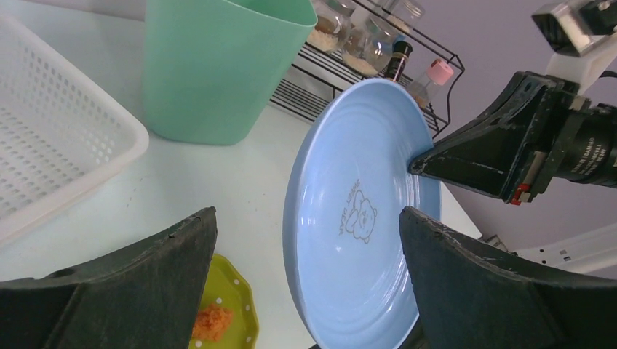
* **TCP to the blue plate located at [352, 188] along tool axis (meters):** 0.061
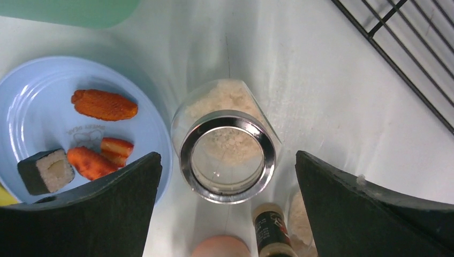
* **TCP to the jar located at [226, 142] along tool axis (meters):** 0.014
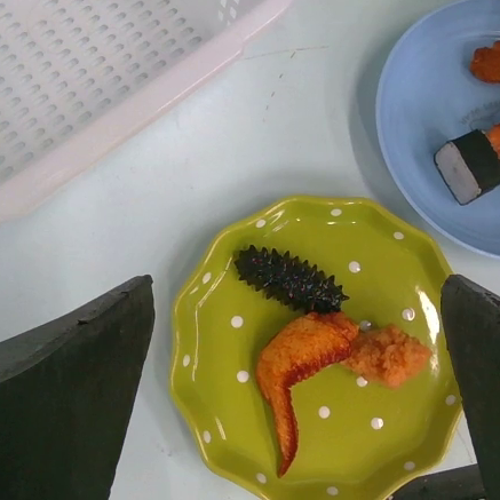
* **TCP to the white perforated basket located at [4, 56] along tool axis (meters):** 0.229
